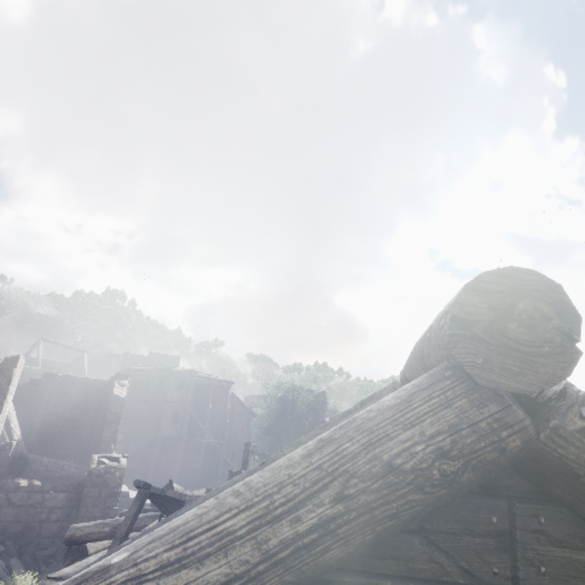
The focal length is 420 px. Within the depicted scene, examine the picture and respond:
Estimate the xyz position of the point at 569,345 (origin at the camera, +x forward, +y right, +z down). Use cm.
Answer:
(141, 95, 18)

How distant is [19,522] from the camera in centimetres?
1628

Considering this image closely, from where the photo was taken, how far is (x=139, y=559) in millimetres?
1608

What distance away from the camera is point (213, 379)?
137 ft

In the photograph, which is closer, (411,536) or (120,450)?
(411,536)

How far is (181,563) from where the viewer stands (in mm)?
1563

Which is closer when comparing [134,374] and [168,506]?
[168,506]

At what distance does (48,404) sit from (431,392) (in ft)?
125

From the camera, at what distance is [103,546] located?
37.1 ft

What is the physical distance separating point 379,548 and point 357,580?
0.13m

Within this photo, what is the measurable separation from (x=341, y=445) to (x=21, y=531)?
1928 cm

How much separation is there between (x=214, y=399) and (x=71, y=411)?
13680mm

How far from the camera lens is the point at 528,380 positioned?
4.68ft

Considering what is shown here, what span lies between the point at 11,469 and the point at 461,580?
85.0ft

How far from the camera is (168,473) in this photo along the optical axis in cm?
3964

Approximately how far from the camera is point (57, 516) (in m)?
16.7

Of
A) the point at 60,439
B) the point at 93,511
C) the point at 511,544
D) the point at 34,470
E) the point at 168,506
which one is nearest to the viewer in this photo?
the point at 511,544

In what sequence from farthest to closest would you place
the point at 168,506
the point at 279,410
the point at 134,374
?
the point at 279,410 > the point at 134,374 > the point at 168,506

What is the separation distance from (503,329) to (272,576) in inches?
45.4

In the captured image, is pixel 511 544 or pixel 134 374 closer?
pixel 511 544

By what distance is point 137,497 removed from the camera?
748 cm

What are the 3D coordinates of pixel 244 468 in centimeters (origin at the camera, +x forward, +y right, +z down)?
(1941, -201, 768)

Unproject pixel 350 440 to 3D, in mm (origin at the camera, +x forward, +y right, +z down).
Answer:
(1561, 215, 530)
